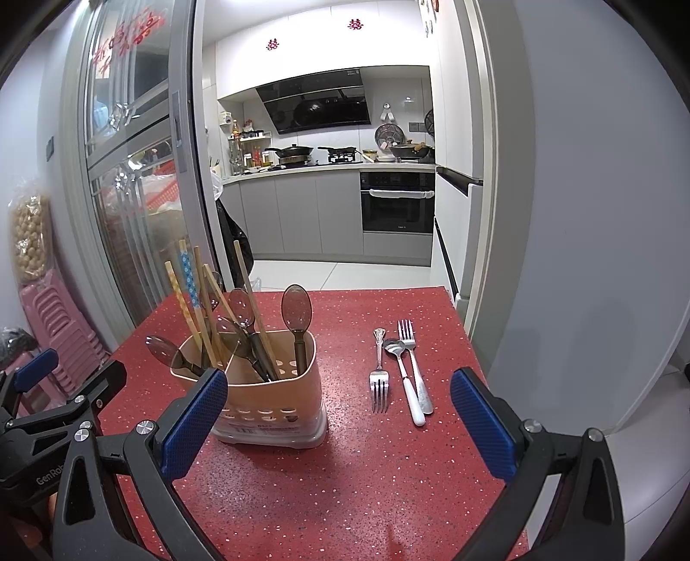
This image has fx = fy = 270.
- What's the distance to the spot at pixel (289, 87) from the camera position? I need it in centimetres. Roughly is fine.
- 170 cm.
- Could you estimate how far the spot at pixel (265, 154) is from the camera? I need it in centimetres. Roughly is fine.
- Close to 225 cm.
- Tell me whether the spot at pixel (260, 388) is closer to the camera than the spot at pixel (507, 384). Write 1 for yes and 0 for no.
- 1
- What depth does the camera see the spot at pixel (310, 462) at? I need it in centimetres. Roughly is fine.
- About 27 cm.
